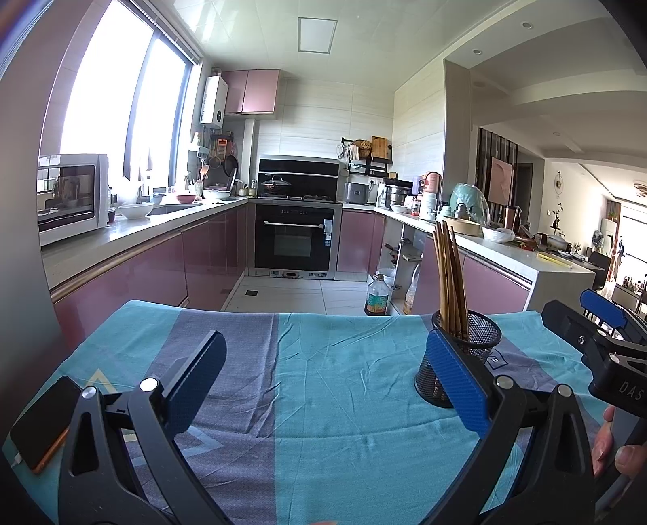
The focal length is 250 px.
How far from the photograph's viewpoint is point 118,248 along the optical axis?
0.505 meters

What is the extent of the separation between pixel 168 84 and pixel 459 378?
2.472 meters

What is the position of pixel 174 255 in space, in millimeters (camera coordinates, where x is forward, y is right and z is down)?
(848, -596, -19)

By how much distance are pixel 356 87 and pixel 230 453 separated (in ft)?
11.013

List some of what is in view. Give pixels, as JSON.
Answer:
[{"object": "phone", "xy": [42, 423]}]

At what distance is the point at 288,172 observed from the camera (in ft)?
8.750

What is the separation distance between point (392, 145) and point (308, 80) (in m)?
1.328

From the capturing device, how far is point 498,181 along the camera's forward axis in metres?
2.879

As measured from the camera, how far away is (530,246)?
1027 millimetres

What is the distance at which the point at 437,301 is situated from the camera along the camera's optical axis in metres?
1.287

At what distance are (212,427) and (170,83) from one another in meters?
2.435

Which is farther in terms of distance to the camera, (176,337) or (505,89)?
(505,89)

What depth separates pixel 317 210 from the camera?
7.947ft

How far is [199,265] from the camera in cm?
116.4

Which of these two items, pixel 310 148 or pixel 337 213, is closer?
pixel 337 213

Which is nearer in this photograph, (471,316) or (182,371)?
(182,371)

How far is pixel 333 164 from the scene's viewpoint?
2.726 m

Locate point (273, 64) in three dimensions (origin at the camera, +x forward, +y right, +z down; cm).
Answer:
(201.1, -56.3, -211.6)
